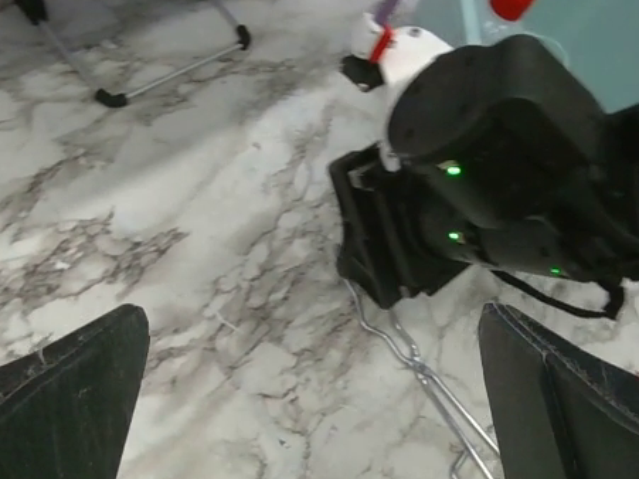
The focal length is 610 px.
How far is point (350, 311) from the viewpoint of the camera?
1.595ft

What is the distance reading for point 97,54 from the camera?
0.52m

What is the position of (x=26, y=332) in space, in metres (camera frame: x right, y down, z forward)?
(-0.190, 0.060, 0.406)

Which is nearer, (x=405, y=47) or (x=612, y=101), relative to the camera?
(x=405, y=47)

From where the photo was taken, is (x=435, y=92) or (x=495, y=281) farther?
(x=495, y=281)

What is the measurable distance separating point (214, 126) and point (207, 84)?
44 mm

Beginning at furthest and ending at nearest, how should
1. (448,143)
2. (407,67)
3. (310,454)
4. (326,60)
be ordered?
(326,60), (310,454), (407,67), (448,143)

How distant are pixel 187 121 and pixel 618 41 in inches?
16.35

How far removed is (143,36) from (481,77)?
38.7cm

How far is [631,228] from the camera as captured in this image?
249 mm

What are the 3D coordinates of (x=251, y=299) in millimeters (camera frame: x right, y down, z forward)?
(-50, 45, 464)

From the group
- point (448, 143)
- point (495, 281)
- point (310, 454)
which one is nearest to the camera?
point (448, 143)

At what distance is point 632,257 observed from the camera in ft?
0.82

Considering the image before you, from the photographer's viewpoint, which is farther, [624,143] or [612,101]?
[612,101]

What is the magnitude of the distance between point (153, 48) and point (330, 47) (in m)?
0.17

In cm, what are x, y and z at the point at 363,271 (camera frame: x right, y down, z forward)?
(3.0, 2.2, 41.6)

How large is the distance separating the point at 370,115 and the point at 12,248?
327 millimetres

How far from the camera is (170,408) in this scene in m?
0.41

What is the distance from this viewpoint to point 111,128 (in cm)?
49.0

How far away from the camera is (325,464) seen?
428 millimetres

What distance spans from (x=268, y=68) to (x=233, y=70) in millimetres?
34

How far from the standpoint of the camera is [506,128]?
0.23 metres

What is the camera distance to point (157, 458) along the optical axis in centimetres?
39.7
